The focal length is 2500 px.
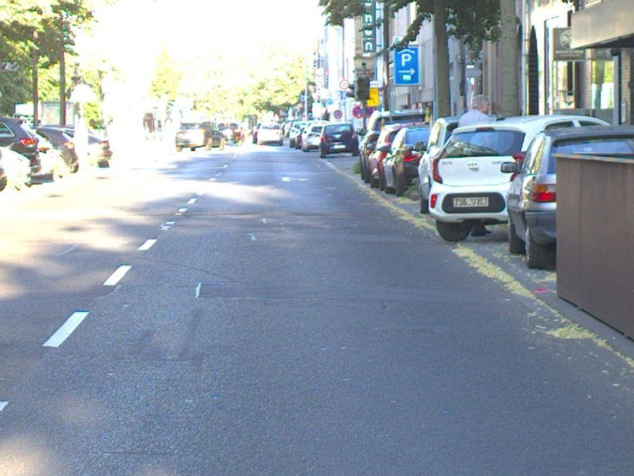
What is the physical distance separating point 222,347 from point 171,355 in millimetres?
671

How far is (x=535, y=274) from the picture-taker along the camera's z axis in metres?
23.9

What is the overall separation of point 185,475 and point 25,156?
4816 cm

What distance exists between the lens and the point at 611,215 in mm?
19247

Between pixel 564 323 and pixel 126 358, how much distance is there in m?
4.67

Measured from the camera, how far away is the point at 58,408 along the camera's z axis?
12.6m

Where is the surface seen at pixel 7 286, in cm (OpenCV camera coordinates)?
(-271, 42, 2194)

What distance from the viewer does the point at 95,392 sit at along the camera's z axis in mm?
13328

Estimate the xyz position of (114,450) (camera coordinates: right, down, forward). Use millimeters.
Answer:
(-897, 930, 11073)

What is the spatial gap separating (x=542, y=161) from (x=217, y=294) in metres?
7.33

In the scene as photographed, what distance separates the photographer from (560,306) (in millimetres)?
20357

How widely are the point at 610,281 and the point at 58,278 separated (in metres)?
5.79

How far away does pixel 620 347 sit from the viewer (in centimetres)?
1688

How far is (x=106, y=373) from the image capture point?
46.7ft

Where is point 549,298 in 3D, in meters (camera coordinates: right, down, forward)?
(1.98, 0.51, 21.28)

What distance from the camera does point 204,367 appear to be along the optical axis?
14.8 metres

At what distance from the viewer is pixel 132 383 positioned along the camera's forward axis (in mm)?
13833
